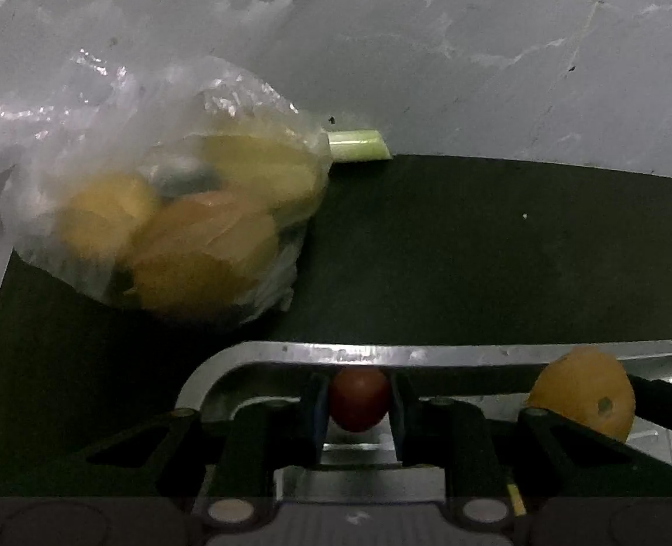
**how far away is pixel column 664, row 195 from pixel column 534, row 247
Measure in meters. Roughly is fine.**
Around 0.19 metres.

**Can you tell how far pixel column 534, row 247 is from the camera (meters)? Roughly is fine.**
Around 0.26 metres.

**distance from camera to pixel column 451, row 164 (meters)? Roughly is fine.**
Around 0.30 metres.

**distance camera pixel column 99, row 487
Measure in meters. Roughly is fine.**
Around 0.06 metres.

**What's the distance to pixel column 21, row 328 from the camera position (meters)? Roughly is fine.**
Around 0.19 metres.

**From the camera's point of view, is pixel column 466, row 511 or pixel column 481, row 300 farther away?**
Pixel column 481, row 300.

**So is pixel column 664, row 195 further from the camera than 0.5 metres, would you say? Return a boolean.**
False

